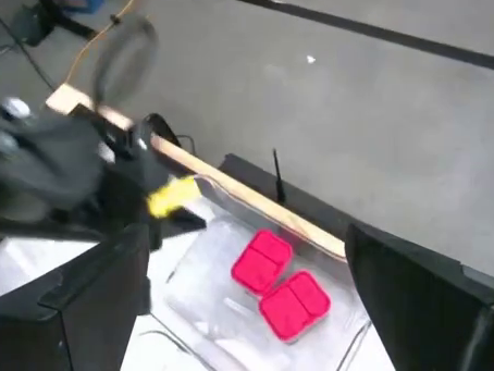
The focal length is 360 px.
**Question:** Does the red container at pixel (260, 266) have a width larger than 90 millimetres? True or false?
**Answer:** False.

**Question:** Need depth of the red container at pixel (260, 266) from the camera. Report lengths in millimeters. A rough figure will do. Don't use digits.
**Answer:** Three hundred eighty-six millimetres.

**Question:** Give me a length estimate for the red container at pixel (260, 266). Report lengths in millimeters. A rough figure will do. Don't use digits.
**Answer:** Sixty-six millimetres.

